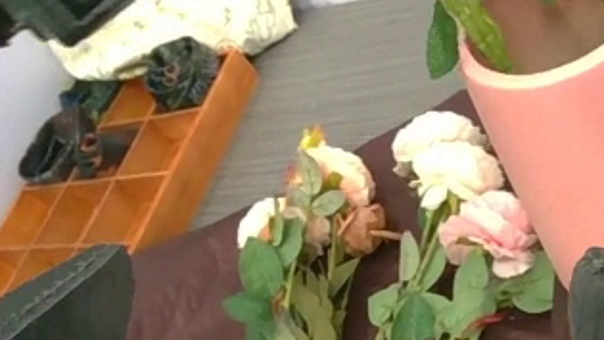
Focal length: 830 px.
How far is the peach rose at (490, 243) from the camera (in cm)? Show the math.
Physical size ≈ 5.7 cm
Edges: (471, 201), (506, 278)
Size in the image = √((506 - 471)² + (278 - 201)²) = 85 px
Distance from the camera = focal length × physical size / size in the image = 830 × 5.7 / 85 = 55.7 cm
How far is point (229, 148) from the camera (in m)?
0.88
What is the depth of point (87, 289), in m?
0.13
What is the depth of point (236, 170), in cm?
85.2
